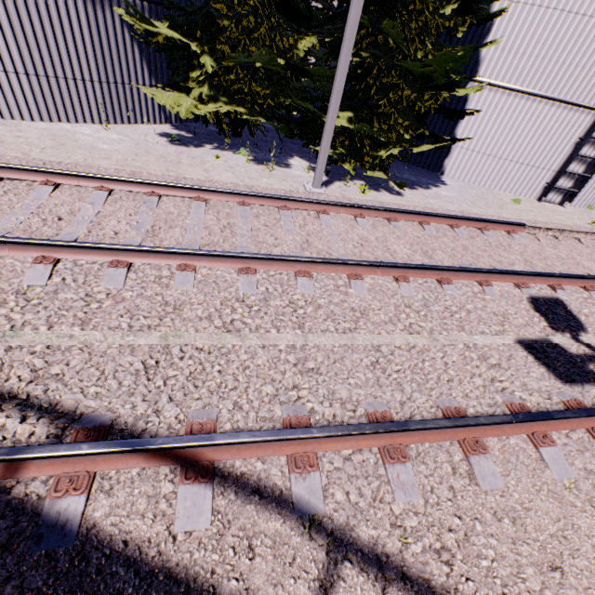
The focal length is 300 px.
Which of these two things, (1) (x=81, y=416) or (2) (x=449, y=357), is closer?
(1) (x=81, y=416)

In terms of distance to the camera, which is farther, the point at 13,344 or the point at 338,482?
the point at 13,344

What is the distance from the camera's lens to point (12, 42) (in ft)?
21.2

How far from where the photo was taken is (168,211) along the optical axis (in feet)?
16.2

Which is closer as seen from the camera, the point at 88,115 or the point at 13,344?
the point at 13,344

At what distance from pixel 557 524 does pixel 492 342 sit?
2.24 metres

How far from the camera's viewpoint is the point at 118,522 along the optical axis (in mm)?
1867

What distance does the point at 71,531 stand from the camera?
1787mm

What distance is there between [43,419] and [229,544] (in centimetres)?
164

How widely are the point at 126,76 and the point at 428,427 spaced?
10.6 m

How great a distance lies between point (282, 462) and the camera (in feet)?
7.54

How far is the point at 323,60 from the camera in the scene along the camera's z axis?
9.15 m

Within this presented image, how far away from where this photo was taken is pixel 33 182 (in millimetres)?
4844

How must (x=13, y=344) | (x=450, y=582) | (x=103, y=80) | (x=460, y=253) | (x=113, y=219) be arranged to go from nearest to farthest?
(x=450, y=582)
(x=13, y=344)
(x=113, y=219)
(x=460, y=253)
(x=103, y=80)

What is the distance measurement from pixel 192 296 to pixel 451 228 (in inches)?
227

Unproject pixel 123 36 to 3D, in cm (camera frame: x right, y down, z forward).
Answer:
(-439, -656, 749)

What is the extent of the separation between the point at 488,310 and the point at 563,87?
8929 mm

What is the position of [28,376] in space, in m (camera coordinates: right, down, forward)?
(-2.27, 0.67, 2.51)

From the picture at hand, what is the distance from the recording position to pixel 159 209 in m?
4.92

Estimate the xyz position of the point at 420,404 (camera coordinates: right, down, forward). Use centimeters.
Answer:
(121, 105, 292)

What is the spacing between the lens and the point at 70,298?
3240 millimetres

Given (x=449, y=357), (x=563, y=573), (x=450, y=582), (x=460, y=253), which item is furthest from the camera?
(x=460, y=253)

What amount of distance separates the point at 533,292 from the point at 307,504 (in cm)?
516
